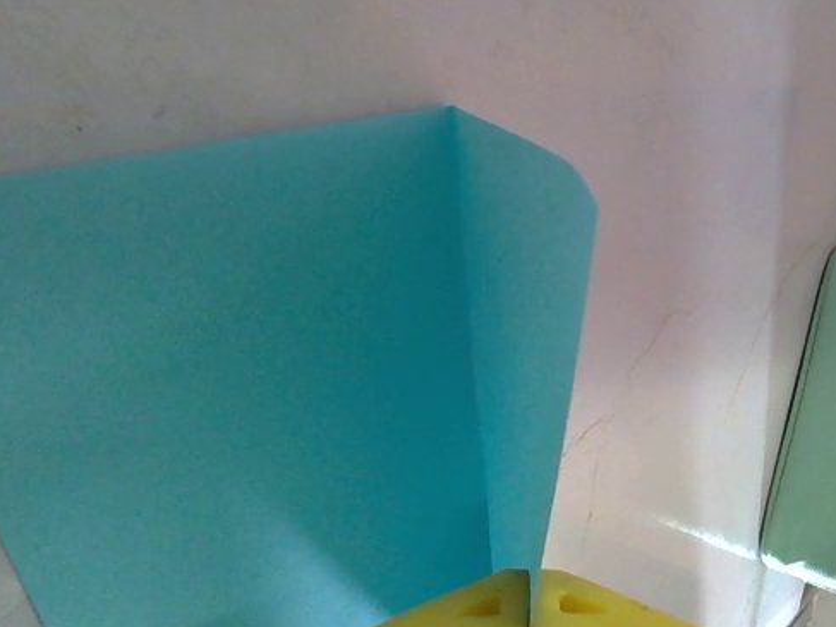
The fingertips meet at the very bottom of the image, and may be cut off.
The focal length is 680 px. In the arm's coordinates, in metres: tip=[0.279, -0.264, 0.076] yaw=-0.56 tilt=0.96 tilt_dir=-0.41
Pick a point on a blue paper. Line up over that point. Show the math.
Blue paper: pixel (272, 363)
Going straight down, the gripper lands at: (272, 483)
Gap right in the image ≈ 0.003 m
Gap up in the image ≈ 0.023 m
Image right, in the arm's axes = (cos(yaw), sin(yaw)) = (cos(-0.56), sin(-0.56)) = (0.847, -0.531)
Image up, in the arm's axes = (-sin(yaw), cos(yaw)) = (0.531, 0.847)
Move = gap right × image right + gap up × image up = 0.003 × (0.847, -0.531) + 0.023 × (0.531, 0.847) = (0.015, 0.018) m
New position = tip + move = (0.279, -0.264) + (0.015, 0.018) = (0.294, -0.246) m
Length of the move = √(0.015² + 0.018²) = 0.023 m
Lined up already (within 0.02 m)? 0.023 ≥ 0.02, so no
